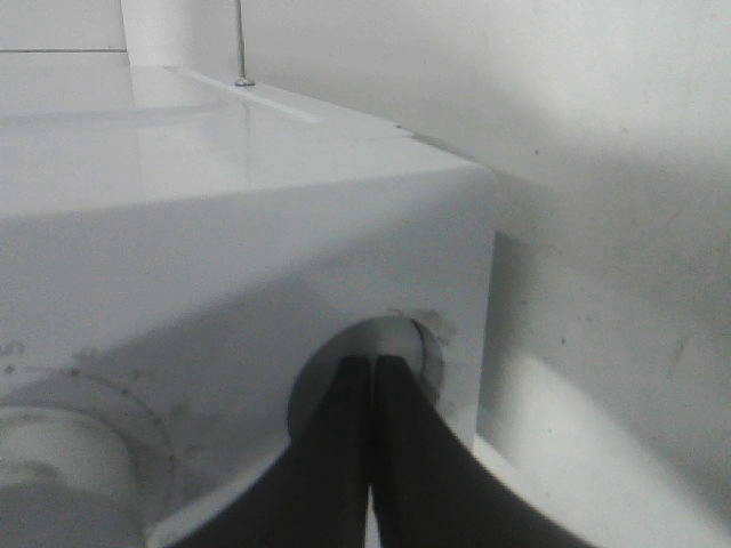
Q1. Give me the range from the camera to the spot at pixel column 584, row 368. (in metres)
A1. 0.124m

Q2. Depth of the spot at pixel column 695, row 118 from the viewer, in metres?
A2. 0.093m

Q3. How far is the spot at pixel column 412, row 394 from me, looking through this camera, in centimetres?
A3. 10.0cm

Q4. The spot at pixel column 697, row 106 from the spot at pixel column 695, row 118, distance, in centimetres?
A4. 0.2cm

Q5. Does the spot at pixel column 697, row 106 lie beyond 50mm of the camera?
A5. Yes

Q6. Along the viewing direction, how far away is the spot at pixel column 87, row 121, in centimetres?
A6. 14.9cm

